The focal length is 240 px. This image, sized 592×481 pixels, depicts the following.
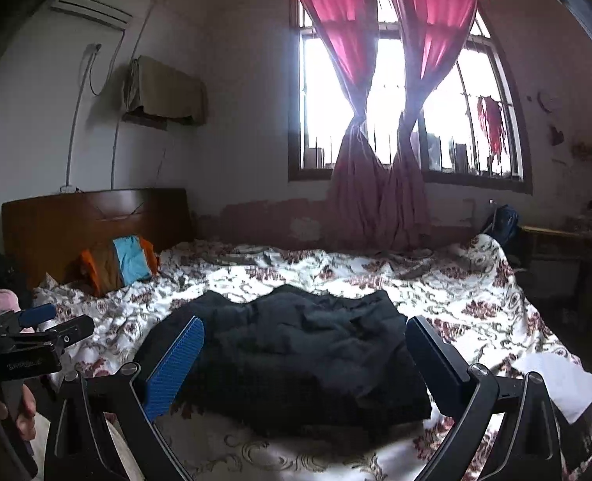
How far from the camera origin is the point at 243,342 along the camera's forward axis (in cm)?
36.6

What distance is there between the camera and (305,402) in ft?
0.917

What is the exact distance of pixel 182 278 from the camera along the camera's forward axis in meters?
1.104

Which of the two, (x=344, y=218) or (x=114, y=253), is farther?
(x=344, y=218)

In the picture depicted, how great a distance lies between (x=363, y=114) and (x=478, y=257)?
1.114 m

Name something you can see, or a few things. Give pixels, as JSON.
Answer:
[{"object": "white paper", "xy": [557, 384]}, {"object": "dark table", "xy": [565, 255]}]

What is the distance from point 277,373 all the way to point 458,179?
1523 millimetres

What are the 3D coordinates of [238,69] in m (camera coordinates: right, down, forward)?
(-0.488, -1.436, 1.594)

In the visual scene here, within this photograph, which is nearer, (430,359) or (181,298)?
(430,359)

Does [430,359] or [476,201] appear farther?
[476,201]

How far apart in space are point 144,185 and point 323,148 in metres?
1.293

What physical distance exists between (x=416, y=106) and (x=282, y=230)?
1246 millimetres

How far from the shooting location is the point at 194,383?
12.76 inches

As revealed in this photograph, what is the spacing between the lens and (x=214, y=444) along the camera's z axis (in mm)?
247

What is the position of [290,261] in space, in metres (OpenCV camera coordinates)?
(-0.028, 0.111, 1.268)

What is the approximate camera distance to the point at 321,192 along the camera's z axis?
153.7 cm

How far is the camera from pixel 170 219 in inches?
63.39

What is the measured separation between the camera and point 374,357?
1.082 ft
